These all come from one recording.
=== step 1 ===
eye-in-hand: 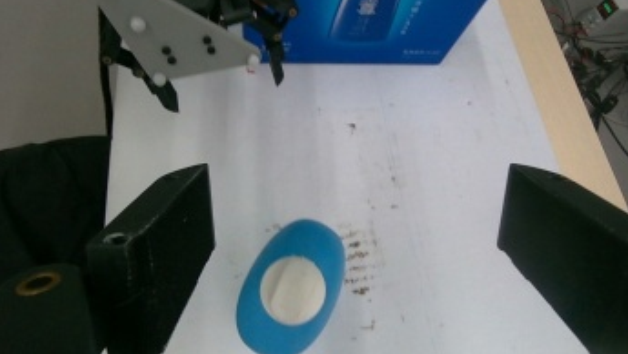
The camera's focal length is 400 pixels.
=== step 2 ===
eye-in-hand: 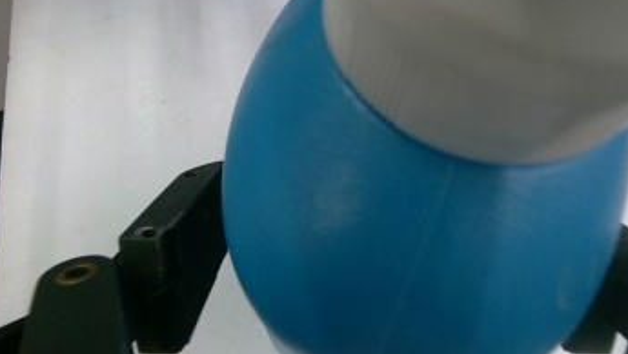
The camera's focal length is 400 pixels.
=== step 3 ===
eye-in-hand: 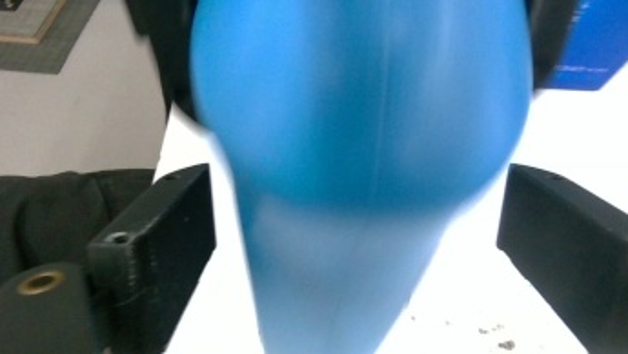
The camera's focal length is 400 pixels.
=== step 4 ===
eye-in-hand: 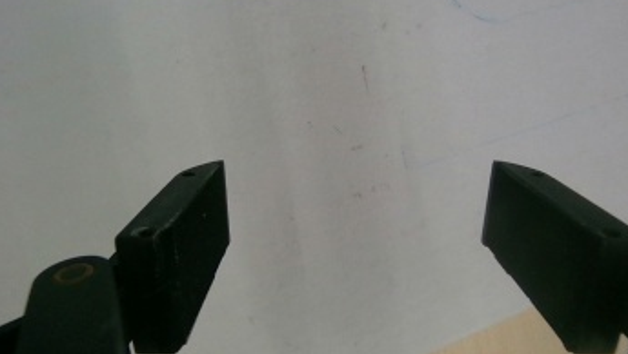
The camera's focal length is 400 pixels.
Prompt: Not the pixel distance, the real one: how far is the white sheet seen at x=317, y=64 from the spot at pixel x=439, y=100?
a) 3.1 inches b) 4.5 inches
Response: a) 3.1 inches

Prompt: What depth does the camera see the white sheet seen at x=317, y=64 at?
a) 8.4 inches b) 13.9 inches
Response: a) 8.4 inches

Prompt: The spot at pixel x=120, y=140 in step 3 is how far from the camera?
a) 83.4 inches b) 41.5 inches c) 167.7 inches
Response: b) 41.5 inches

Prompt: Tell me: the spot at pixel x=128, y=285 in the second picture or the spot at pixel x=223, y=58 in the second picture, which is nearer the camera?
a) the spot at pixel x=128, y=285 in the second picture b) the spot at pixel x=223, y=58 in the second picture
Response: a) the spot at pixel x=128, y=285 in the second picture

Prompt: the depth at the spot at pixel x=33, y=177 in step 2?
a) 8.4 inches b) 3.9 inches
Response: a) 8.4 inches

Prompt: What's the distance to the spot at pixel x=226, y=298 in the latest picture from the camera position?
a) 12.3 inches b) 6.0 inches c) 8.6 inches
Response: c) 8.6 inches

